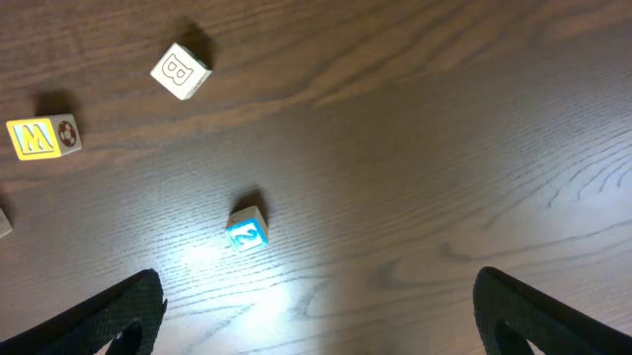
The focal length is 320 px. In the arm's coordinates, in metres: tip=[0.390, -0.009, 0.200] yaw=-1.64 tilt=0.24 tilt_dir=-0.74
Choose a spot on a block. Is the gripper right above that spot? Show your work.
Block: at (181, 72)
Going straight down, the gripper lands at: (279, 160)
Error right in the image ~ -0.073 m
Error up in the image ~ 0.076 m
Image right, in the arm's axes = (cos(yaw), sin(yaw)) = (cos(-1.64), sin(-1.64)) = (-0.069, -0.998)
Image up, in the arm's axes = (-sin(yaw), cos(yaw)) = (0.998, -0.069)
Move = error right * image right + error up * image up = -0.073 * (-0.069, -0.998) + 0.076 * (0.998, -0.069) = (0.081, 0.068) m
Goal = tip + move = (0.390, -0.009) + (0.081, 0.068) = (0.471, 0.059) m
Length of the move = sqrt(0.081**2 + 0.068**2) = 0.106 m
Lined up (within 0.02 m)? 0.106 >= 0.02, so no
